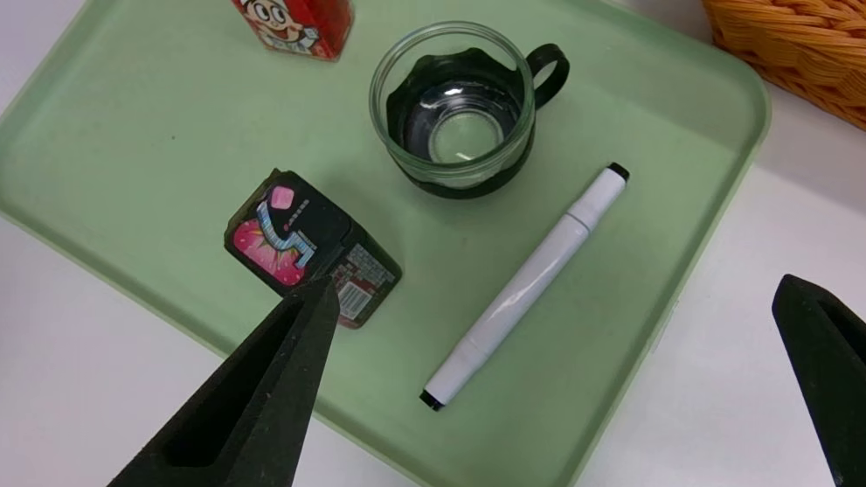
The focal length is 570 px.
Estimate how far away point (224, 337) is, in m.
0.30
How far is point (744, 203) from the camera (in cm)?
29.5
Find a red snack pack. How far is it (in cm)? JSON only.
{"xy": [301, 27], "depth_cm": 29.8}
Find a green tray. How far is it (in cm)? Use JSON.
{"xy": [161, 112], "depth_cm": 32.7}
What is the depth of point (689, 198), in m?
0.29
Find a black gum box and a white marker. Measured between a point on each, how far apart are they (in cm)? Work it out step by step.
Black gum box: at (296, 239), depth: about 22.1 cm
White marker: at (568, 234), depth: about 28.0 cm
Offset in the image plane: about 11.3 cm
Depth offset = 28.0 - 22.1 = 5.9 cm
Total distance = sqrt(offset in the image plane^2 + depth offset^2) = sqrt(11.3^2 + 5.9^2) = 12.7 cm
